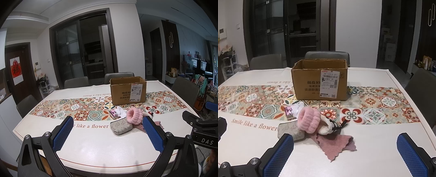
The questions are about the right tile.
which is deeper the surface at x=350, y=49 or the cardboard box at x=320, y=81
The surface at x=350, y=49.
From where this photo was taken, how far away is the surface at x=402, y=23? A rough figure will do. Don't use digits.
Two hundred seventy-two centimetres.
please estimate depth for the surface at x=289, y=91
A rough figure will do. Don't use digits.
Sixty-six centimetres.
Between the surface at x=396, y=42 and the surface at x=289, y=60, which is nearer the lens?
The surface at x=289, y=60.
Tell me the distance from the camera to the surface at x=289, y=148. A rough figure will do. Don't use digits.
Ten centimetres.
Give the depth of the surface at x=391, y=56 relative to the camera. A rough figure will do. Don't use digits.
Three hundred forty-three centimetres.
